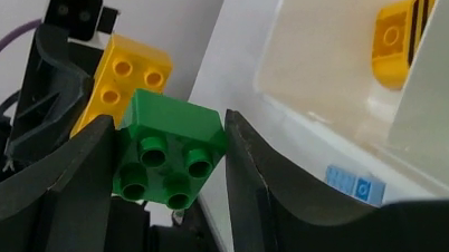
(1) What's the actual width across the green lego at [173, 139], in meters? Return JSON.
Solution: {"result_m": 0.03}
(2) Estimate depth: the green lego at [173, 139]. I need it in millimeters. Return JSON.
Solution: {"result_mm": 132}
